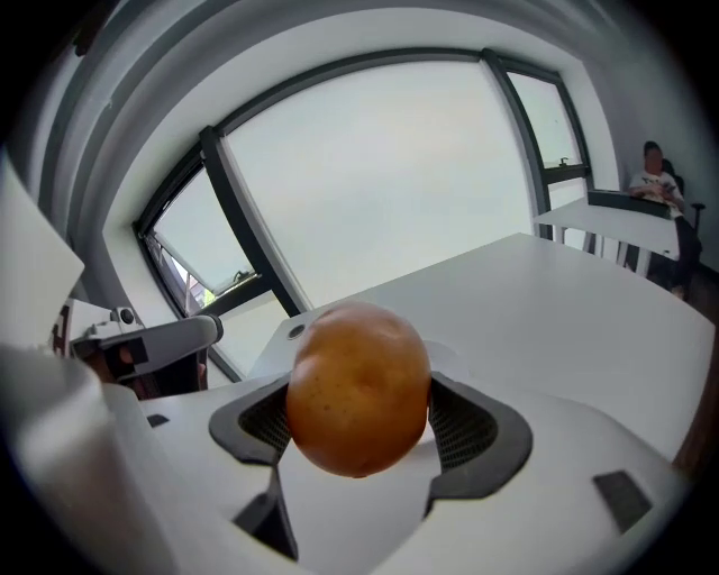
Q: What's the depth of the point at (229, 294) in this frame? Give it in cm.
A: 83.6 centimeters.
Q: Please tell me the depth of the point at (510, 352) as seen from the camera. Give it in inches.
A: 6.9 inches.
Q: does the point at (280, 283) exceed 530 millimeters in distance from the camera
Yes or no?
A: Yes.
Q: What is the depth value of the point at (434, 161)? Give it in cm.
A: 68.1 centimeters.
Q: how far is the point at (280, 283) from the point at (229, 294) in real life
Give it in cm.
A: 36.3 centimeters.
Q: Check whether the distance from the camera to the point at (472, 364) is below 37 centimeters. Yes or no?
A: Yes.
